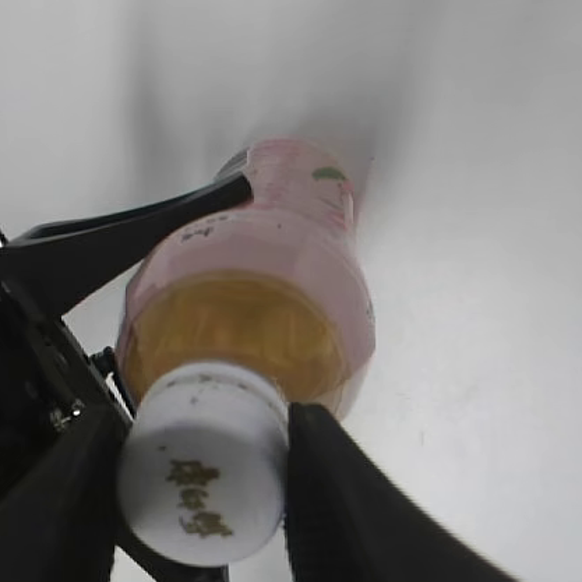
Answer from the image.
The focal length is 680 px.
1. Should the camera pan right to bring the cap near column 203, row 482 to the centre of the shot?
no
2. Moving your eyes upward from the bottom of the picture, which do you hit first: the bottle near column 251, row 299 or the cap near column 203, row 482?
the cap
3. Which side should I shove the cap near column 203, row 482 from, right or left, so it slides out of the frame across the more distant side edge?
left
